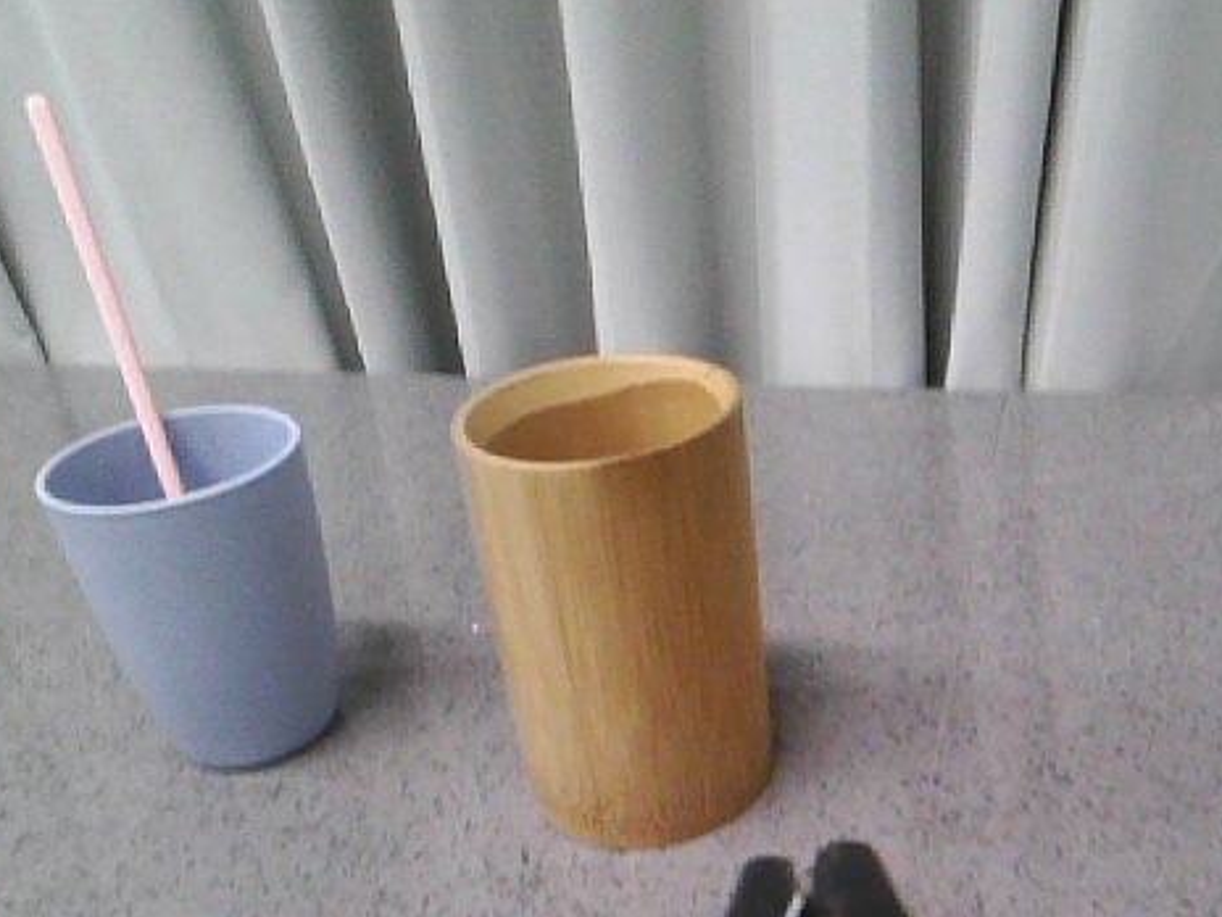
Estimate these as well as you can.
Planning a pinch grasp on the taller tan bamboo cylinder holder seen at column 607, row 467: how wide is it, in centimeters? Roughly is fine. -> Around 7 cm
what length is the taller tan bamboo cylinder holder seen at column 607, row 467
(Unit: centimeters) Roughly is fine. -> Around 15 cm
